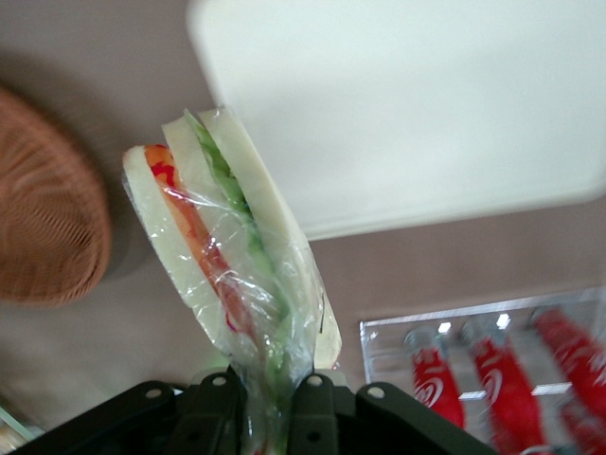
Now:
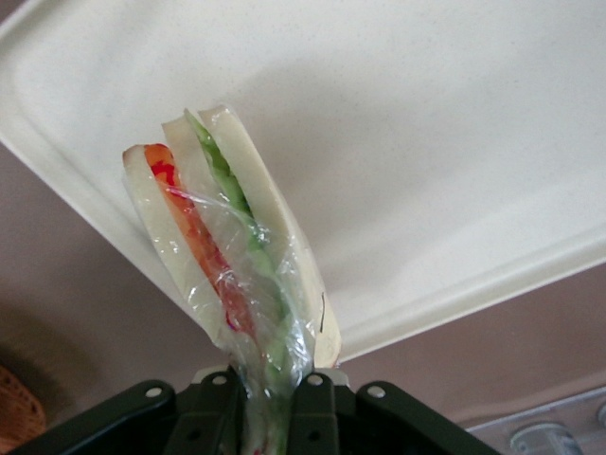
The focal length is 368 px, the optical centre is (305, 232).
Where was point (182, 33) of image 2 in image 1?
[315, 14]
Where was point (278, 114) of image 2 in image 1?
[345, 72]
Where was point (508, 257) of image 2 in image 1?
[437, 199]
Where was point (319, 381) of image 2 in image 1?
on the gripper
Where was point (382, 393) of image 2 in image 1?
on the gripper
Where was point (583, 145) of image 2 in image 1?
[489, 143]
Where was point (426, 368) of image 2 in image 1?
[370, 266]
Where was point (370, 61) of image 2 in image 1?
[400, 61]
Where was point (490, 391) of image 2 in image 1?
[403, 297]
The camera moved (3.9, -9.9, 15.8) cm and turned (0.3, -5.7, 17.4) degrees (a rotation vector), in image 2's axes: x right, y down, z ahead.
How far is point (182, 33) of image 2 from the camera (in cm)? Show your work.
Match in image 1: (315, 14)
Lens distortion: small
With the camera's turn undone = (315, 14) rotated by (-0.3, 5.7, -17.4) degrees = (286, 18)
Disparity in x = 286 - 182 = 104 px
Pixels from centre = 286 - 305 = -19 px
Depth = (focal length * move right - pixels from centre * move ahead) / disparity = (368 * 3.9 - (-19) * 15.8) / 104 = (1435.2 - (-300.2)) / 104 = 1735.4 / 104 = 16.7 cm
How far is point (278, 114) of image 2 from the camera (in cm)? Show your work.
Match in image 1: (345, 72)
Lens distortion: small
With the camera's turn undone = (345, 72) rotated by (-0.3, 5.7, -17.4) degrees = (332, 63)
Disparity in x = 332 - 278 = 54 px
Pixels from centre = 332 - 305 = 27 px
Depth = (focal length * move right - pixels from centre * move ahead) / disparity = (368 * 3.9 - 27 * 15.8) / 54 = (1435.2 - 426.6) / 54 = 1008.6 / 54 = 18.7 cm
